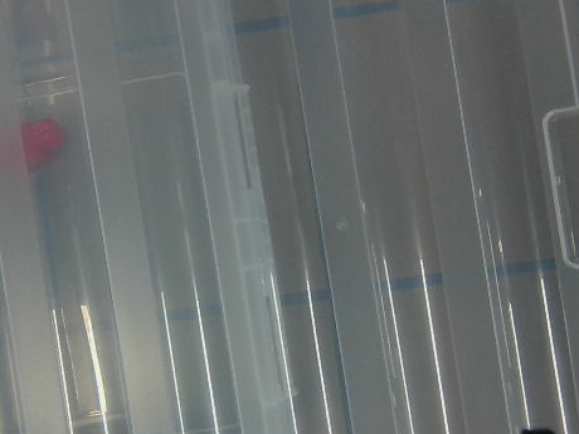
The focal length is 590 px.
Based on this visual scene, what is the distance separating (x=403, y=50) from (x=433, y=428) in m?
0.327

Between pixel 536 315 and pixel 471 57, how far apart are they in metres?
0.229

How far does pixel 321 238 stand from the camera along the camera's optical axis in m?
0.506

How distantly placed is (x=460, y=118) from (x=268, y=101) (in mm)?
165

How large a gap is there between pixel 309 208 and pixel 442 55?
17.3 centimetres

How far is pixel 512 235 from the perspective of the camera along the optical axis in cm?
50.0

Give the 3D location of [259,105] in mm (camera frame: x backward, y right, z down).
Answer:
(-510, -26, -97)

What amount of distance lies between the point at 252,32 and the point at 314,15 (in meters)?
0.055

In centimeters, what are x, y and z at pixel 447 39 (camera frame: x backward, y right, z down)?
(-50.5, 13.5, -15.2)

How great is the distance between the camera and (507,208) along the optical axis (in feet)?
1.644

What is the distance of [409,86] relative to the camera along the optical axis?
0.505m

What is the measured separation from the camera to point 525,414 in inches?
19.60

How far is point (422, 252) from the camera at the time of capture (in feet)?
1.650

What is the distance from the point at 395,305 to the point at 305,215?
0.361 feet

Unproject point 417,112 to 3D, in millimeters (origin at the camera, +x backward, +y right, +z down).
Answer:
(-505, 110, -90)

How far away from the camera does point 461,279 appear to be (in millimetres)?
501

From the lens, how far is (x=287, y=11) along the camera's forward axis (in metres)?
0.509

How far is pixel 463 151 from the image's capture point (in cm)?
50.3
